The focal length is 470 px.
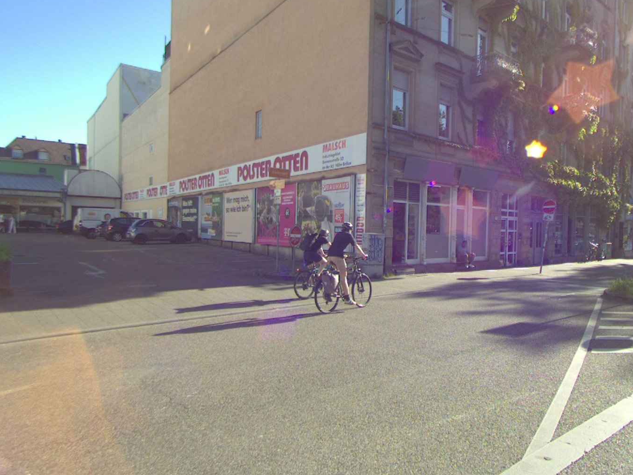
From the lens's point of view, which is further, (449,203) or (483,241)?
(483,241)

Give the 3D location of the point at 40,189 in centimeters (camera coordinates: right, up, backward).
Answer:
(-2708, 455, -4712)

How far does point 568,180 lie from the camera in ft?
78.0

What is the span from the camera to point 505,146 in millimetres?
20543

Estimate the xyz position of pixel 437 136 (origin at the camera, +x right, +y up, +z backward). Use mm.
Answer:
(4592, 3689, -17441)

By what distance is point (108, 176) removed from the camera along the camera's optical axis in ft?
171

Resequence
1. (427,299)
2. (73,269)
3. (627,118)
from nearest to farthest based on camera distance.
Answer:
1. (427,299)
2. (73,269)
3. (627,118)

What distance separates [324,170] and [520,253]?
11.2 meters

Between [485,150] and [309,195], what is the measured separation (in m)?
7.69

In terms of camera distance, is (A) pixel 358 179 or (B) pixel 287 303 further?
(A) pixel 358 179

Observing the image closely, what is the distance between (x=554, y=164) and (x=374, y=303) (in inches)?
700

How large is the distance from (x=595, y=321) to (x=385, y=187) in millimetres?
8628

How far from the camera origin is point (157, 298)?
10.2m

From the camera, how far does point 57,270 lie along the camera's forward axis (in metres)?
14.6

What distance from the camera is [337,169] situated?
55.1 feet

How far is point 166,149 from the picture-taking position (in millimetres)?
37354

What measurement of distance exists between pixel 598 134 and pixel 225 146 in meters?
21.9

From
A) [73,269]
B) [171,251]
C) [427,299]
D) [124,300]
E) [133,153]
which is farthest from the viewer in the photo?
[133,153]

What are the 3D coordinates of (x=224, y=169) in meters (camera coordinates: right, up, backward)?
(-5.01, 3.63, -25.89)

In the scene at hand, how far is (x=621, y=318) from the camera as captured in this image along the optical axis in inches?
328

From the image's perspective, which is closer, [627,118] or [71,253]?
[71,253]

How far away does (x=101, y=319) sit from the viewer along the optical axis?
8.34 metres

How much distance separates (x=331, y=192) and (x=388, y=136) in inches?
110
